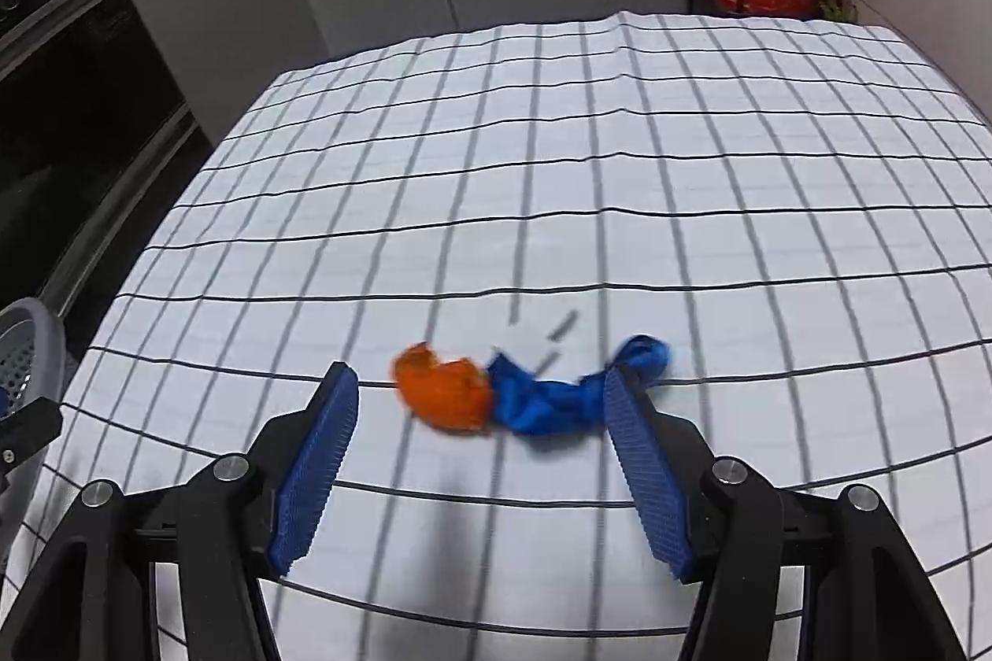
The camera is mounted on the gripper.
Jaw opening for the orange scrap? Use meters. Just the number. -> 0.027
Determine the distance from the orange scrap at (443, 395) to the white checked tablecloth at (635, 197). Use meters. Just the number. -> 0.144
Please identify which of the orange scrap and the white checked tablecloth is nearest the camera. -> orange scrap
